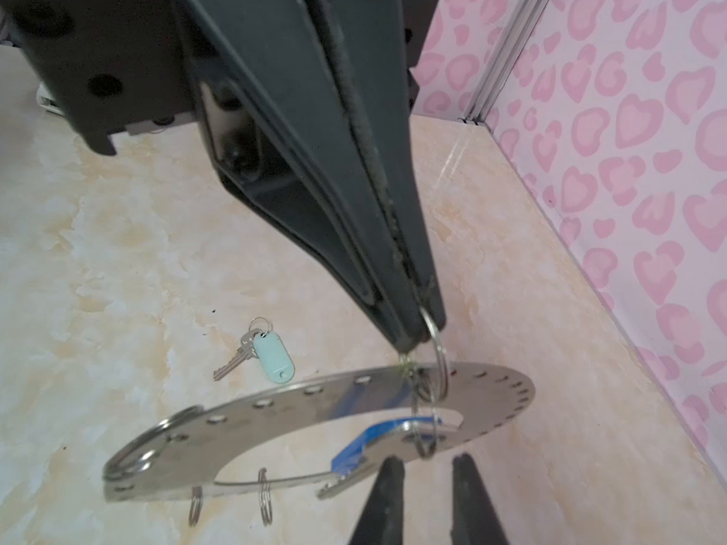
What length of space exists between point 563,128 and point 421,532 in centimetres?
59.8

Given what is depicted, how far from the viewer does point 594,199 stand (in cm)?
58.8

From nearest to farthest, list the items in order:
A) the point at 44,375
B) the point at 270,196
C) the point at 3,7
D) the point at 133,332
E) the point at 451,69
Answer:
the point at 3,7 → the point at 270,196 → the point at 44,375 → the point at 133,332 → the point at 451,69

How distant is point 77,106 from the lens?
0.099 metres

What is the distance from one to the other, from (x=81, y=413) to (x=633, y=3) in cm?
75.8

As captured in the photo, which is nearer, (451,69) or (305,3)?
(305,3)

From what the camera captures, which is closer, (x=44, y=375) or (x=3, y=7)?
(x=3, y=7)

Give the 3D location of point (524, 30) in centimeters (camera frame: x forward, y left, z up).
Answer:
(68.1, -29.8, 41.6)

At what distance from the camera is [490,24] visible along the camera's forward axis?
69.4 centimetres

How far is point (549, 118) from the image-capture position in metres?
0.660

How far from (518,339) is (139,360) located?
375mm

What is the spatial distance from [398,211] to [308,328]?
328 mm

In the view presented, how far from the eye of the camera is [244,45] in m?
0.075

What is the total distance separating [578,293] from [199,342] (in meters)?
0.482

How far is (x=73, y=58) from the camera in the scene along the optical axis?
0.279ft

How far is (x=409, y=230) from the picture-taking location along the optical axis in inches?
3.29

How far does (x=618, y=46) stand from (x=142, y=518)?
2.408ft

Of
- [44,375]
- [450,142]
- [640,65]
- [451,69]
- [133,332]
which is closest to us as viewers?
[44,375]

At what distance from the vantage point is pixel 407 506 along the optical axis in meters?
0.330

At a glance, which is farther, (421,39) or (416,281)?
(421,39)

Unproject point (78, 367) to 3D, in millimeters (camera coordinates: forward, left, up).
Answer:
(334, 202, -63)

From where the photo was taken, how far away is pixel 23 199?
0.403 m

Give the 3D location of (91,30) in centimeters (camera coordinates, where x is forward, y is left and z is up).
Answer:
(8.1, 4.9, 4.2)
